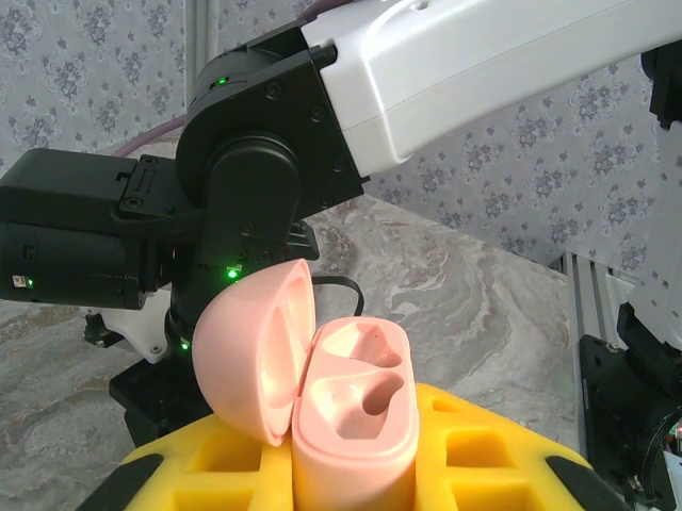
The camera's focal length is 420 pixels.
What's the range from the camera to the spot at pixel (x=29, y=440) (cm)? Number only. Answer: 29.9
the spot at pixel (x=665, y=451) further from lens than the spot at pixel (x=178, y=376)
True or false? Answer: true
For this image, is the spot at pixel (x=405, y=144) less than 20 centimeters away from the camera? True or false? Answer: true
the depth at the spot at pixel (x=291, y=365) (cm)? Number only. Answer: 7.3
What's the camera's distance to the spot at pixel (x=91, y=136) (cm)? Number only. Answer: 63.8
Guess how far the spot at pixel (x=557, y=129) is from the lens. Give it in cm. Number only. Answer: 61.8
